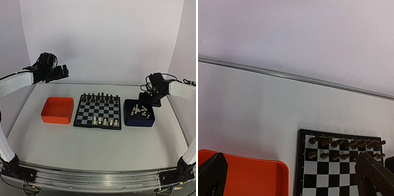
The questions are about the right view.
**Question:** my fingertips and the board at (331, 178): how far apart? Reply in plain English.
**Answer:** Right now, the board at (331, 178) is 29.4 cm from the gripper tips.

